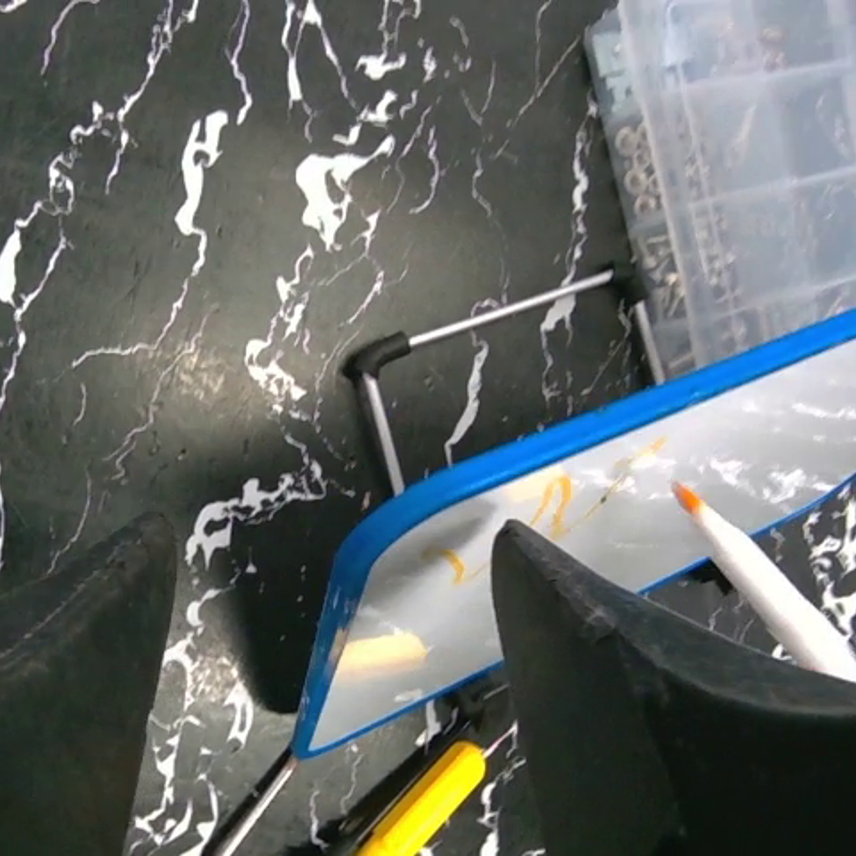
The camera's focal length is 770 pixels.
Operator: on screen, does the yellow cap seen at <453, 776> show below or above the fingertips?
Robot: below
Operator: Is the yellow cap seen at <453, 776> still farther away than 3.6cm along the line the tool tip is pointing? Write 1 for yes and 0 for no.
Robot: 0
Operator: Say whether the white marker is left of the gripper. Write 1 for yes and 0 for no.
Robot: 0
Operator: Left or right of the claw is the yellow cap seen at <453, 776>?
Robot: right
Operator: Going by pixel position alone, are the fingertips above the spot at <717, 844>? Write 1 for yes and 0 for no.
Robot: 1
